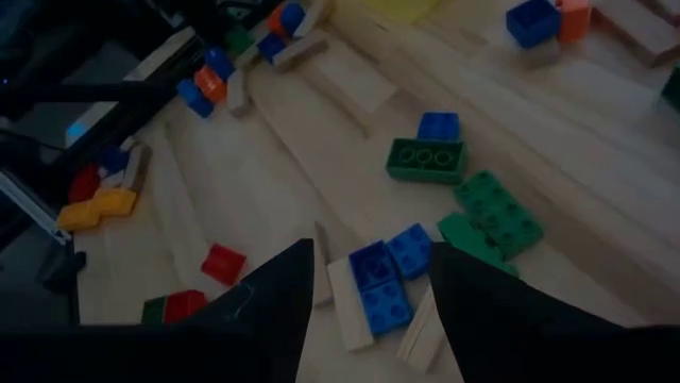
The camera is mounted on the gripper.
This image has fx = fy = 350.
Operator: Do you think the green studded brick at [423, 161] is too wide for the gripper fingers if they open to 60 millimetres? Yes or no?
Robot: No.
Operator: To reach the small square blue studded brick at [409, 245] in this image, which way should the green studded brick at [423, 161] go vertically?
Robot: down
